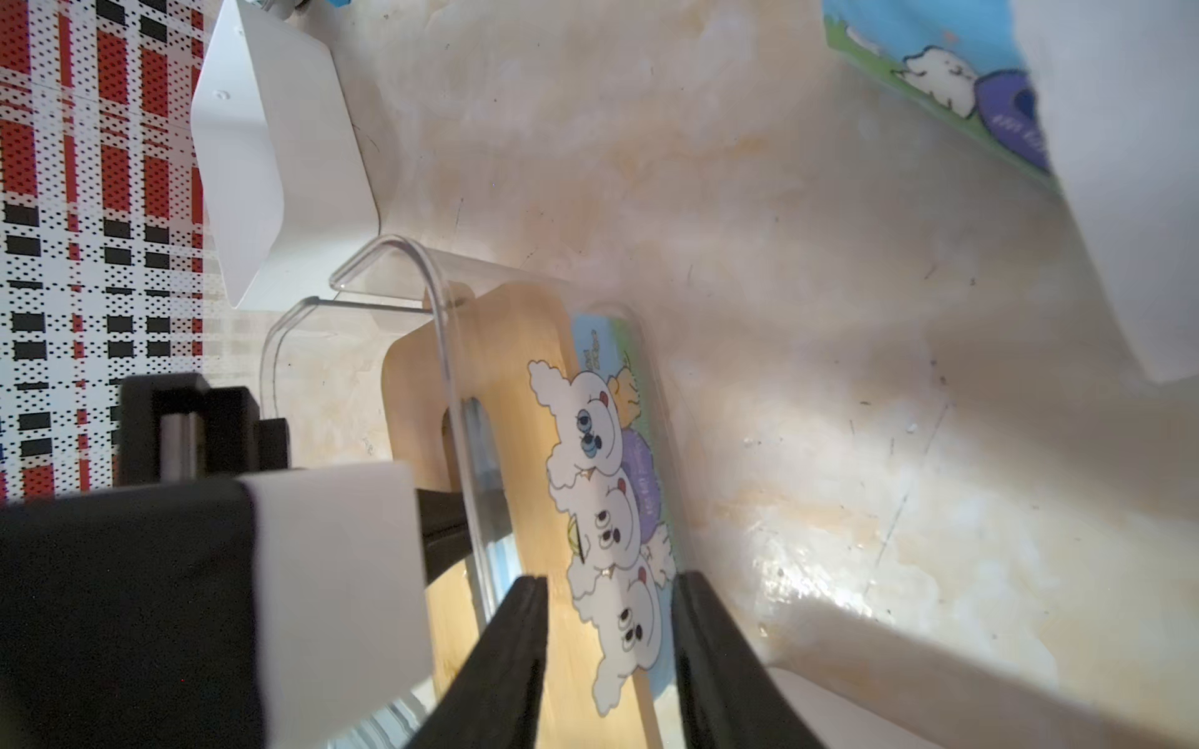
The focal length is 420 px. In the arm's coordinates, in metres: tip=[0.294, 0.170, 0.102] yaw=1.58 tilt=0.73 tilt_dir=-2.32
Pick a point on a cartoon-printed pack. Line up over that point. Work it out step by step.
Cartoon-printed pack: at (609, 494)
Going straight down, the gripper lands at: (730, 501)
Offset right in the picture: about -0.021 m
Offset up in the picture: about 0.013 m
Picture right, in the arm's axes = (cos(yaw), sin(yaw)) = (cos(1.58), sin(1.58)) = (-0.009, 1.000)
Picture up, in the arm's axes = (-sin(yaw), cos(yaw)) = (-1.000, -0.009)
Move = offset right * picture right + offset up * picture up = -0.021 * (-0.009, 1.000) + 0.013 * (-1.000, -0.009) = (-0.013, -0.021) m
Goal = tip + move = (0.294, 0.170) + (-0.013, -0.021) = (0.281, 0.149) m
Distance to move = sqrt((-0.013)^2 + (-0.021)^2) = 0.025 m
Lined up already (within 0.02 m)? 0.025 >= 0.02, so no
